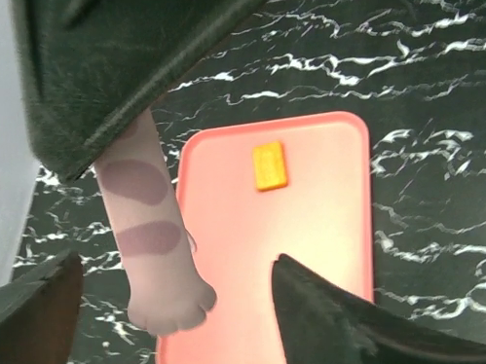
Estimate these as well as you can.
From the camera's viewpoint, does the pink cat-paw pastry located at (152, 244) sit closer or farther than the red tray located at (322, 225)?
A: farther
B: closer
B
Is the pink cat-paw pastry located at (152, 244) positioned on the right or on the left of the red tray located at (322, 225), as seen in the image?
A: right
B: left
B
